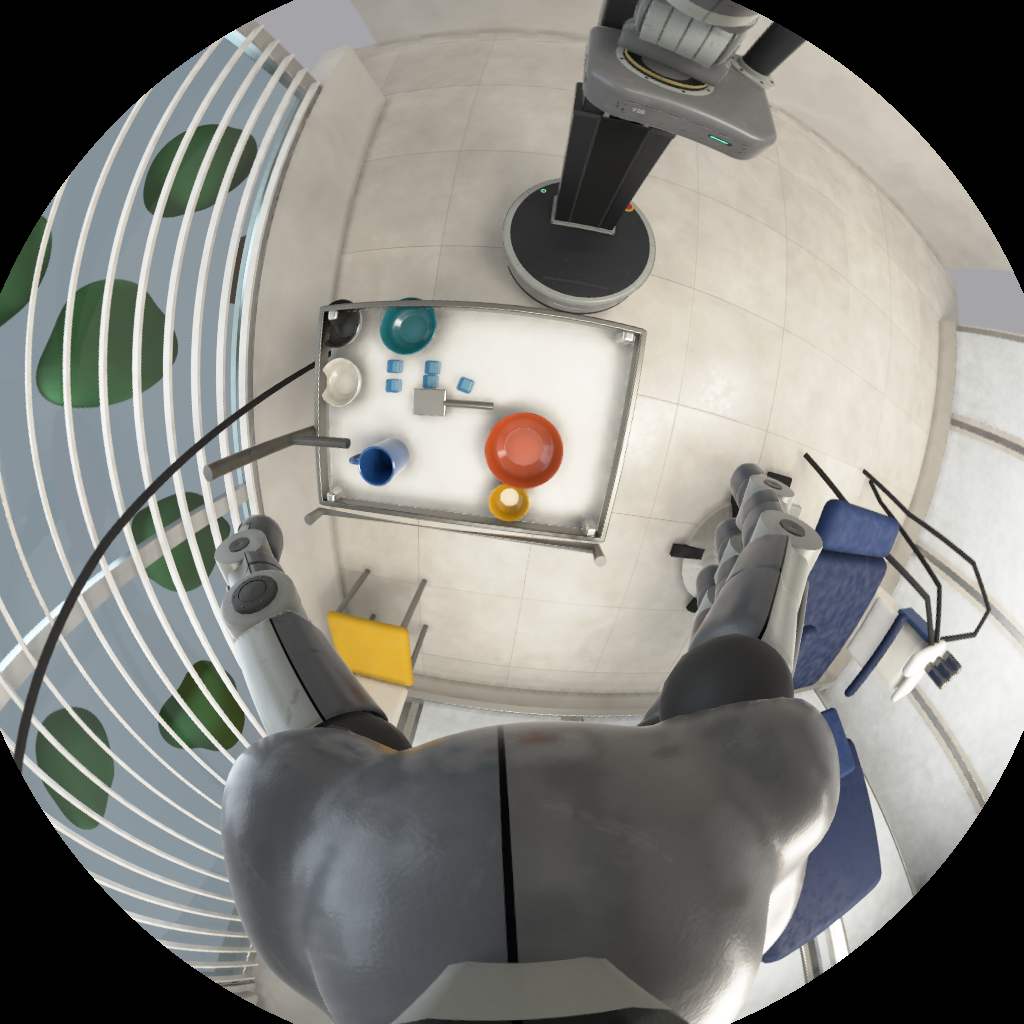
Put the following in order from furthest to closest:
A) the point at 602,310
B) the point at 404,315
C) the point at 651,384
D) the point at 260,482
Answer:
the point at 651,384
the point at 602,310
the point at 260,482
the point at 404,315

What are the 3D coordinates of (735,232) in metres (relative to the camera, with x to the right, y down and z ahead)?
(1.148, -1.435, 1.013)

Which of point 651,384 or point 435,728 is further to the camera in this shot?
point 435,728

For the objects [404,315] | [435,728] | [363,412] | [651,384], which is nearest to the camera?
[404,315]

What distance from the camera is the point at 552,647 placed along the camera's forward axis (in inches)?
80.01

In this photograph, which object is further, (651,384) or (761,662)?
(651,384)

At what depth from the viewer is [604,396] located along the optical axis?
2.050 ft

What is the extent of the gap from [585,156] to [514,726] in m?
1.047

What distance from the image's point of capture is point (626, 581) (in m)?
1.812

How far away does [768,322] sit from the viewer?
1.192 meters

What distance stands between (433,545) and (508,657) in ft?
3.068

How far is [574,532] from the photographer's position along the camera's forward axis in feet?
2.285

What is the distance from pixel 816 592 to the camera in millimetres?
822

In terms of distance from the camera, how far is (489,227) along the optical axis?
1134 mm

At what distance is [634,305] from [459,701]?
250.5cm

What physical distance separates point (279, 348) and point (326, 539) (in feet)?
3.505

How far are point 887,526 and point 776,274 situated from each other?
1.379 m

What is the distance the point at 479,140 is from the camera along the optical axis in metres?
0.907

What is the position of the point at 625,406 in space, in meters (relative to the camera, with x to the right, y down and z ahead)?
(0.219, -0.203, 0.600)

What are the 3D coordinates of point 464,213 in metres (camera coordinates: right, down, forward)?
(-0.219, -1.375, 1.102)

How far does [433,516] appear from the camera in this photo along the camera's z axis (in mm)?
687

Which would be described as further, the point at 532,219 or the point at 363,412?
the point at 532,219

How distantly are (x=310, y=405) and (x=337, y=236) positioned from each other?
880 millimetres
